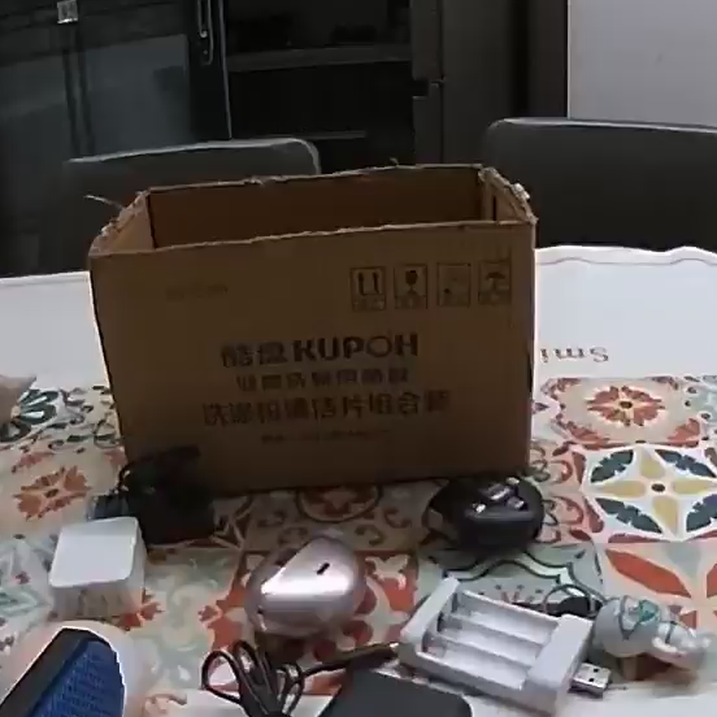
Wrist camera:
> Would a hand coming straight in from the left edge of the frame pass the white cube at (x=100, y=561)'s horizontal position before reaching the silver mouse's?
yes
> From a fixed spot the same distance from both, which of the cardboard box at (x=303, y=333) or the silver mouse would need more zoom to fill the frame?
the silver mouse
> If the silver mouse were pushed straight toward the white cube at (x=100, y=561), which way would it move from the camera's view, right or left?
left
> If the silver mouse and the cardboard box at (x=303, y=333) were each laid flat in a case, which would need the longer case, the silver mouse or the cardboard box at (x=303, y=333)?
the cardboard box
